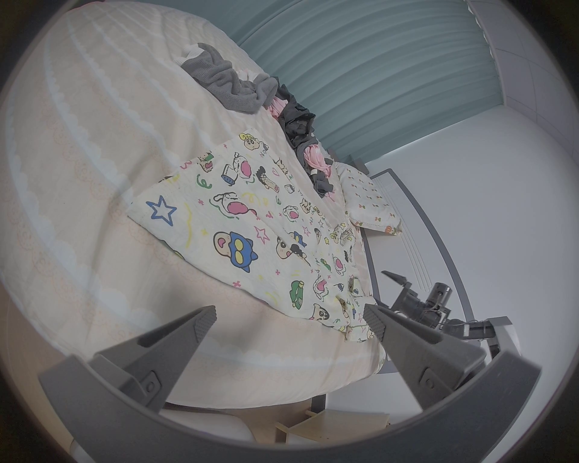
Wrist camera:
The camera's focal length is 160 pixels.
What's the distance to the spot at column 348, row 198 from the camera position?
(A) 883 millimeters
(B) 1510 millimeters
A

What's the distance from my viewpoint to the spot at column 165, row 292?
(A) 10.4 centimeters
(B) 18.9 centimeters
A

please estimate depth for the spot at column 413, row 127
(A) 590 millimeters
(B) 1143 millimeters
B

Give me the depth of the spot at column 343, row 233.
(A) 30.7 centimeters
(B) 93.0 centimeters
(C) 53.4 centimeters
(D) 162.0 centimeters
C

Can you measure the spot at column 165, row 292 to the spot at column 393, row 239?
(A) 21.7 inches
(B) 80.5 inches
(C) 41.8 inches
C

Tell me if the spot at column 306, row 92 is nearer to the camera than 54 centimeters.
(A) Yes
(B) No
B

